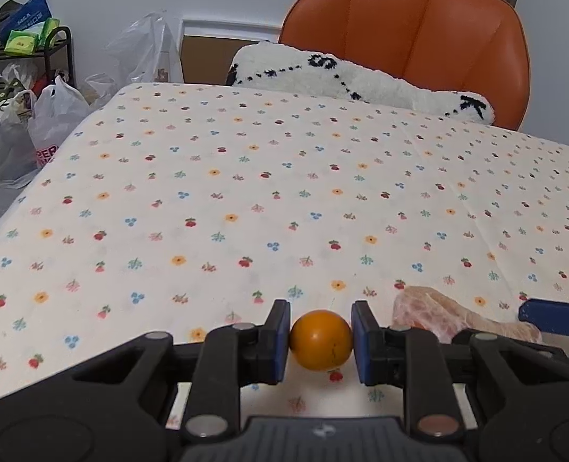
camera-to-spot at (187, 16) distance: 140.8 centimetres
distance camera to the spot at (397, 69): 71.7 centimetres
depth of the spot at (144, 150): 29.3 centimetres
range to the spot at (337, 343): 13.3 centimetres
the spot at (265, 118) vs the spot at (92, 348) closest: the spot at (92, 348)
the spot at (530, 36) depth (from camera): 124.7 centimetres
